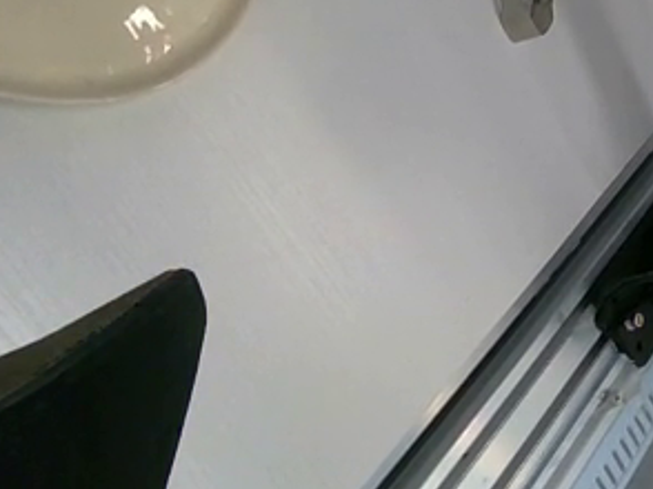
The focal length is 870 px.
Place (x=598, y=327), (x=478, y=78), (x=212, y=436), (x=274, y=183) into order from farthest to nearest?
(x=598, y=327) > (x=478, y=78) > (x=274, y=183) > (x=212, y=436)

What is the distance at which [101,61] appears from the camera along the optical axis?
0.381m

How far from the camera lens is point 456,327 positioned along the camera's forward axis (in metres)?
0.490

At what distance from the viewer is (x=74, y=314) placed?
374mm

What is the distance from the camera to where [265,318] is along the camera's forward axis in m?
0.422

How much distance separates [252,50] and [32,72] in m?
0.106

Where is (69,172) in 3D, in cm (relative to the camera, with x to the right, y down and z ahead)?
(-10.4, -3.1, 37.7)

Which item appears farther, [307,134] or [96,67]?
[307,134]

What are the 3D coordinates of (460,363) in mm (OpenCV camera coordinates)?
(76, 67, 490)

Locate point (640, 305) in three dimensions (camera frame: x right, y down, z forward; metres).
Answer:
(0.212, 0.042, 0.567)

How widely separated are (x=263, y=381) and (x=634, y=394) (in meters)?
0.286

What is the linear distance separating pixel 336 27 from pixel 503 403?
0.235m

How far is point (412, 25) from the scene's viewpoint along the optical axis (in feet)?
1.600

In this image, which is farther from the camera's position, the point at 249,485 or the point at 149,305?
the point at 249,485

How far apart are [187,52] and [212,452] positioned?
7.06 inches

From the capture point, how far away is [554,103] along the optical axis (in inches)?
21.76

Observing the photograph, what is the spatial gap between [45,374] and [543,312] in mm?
462

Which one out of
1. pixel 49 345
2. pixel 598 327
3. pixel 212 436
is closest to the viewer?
pixel 49 345

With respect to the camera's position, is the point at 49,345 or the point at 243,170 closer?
the point at 49,345

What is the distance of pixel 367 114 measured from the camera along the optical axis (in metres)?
0.465

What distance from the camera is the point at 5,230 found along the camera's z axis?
36.2 centimetres

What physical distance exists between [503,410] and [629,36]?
297 mm

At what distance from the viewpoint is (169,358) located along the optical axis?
5.45 inches
